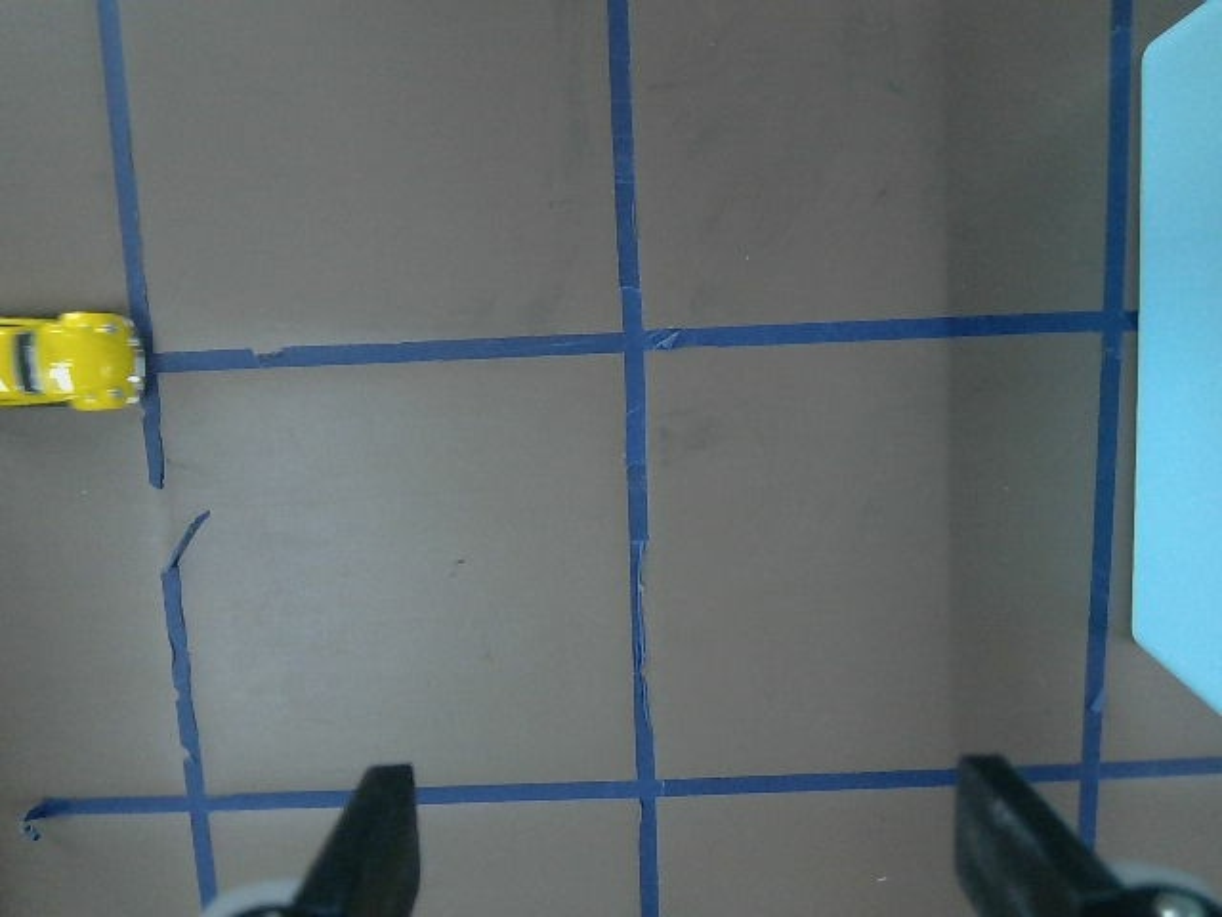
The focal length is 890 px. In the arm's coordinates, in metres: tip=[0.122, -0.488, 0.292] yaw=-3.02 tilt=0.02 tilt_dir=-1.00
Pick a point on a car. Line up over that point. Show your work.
Car: pixel (79, 358)
Going straight down, the gripper lands at: (646, 518)
Error right in the picture ≈ -0.269 m
Error up in the picture ≈ 0.087 m
Picture right, in the arm's axes = (cos(yaw), sin(yaw)) = (cos(-3.02), sin(-3.02)) = (-0.993, -0.121)
Picture up, in the arm's axes = (-sin(yaw), cos(yaw)) = (0.121, -0.993)
Move = error right × picture right + error up × picture up = -0.269 × (-0.993, -0.121) + 0.087 × (0.121, -0.993) = (0.278, -0.054) m
Target = tip + move = (0.122, -0.488) + (0.278, -0.054) = (0.400, -0.542) m
Length of the move = √(0.278² + (-0.054)²) = 0.283 m
Lined up before the move (within 0.02 m)? 0.283 ≥ 0.02, so no
